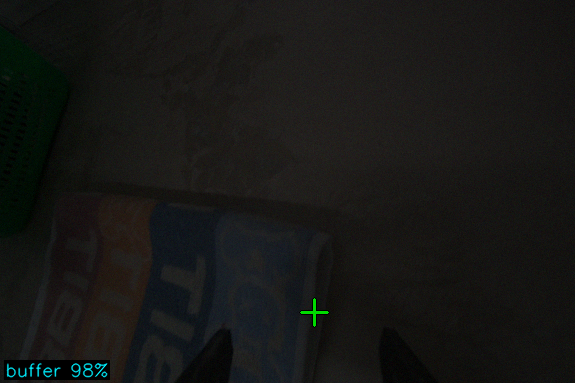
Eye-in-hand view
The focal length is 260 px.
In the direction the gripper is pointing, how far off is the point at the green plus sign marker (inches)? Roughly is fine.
1in
